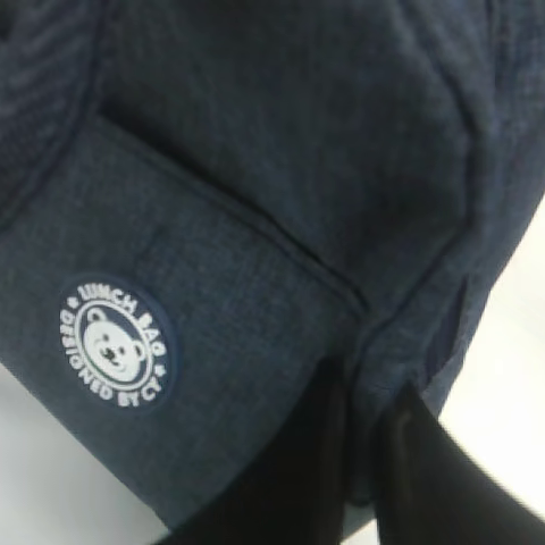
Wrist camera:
Question: In image terms, is the round white bear logo located at (117, 346) left of the end effector? Yes or no?
Answer: yes

Question: Quick check: fingertips to the round white bear logo located at (117, 346), along the approach axis, how far?
Answer: 1.2 centimetres

Question: I'm the arm. In my wrist camera, how far is the round white bear logo located at (117, 346) above or below where I'm pointing?
Answer: 0.7 centimetres up

